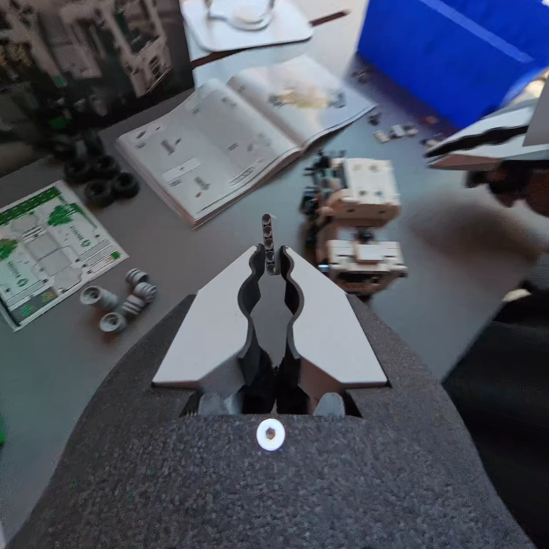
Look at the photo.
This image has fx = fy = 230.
If I drew a straight line from the part-built truck at (355, 222) to the short grey holed beam at (268, 243), how long would it be?
Answer: 126 mm
I need to know: is the part-built truck at (355, 222) nearer the camera than the short grey holed beam at (268, 243) is?
Answer: No
Tell me how far it is between the grey table at (154, 234) and the surface at (271, 393).
Answer: 221 mm
Using depth, how far is the surface at (263, 220) from the surface at (162, 165)?
Answer: 241 mm
Give the depth of the grey table at (154, 234) relative to the camera.
Answer: 275 mm
Compared with the surface at (162, 165), is the surface at (263, 220) closer to the camera?
Answer: Yes
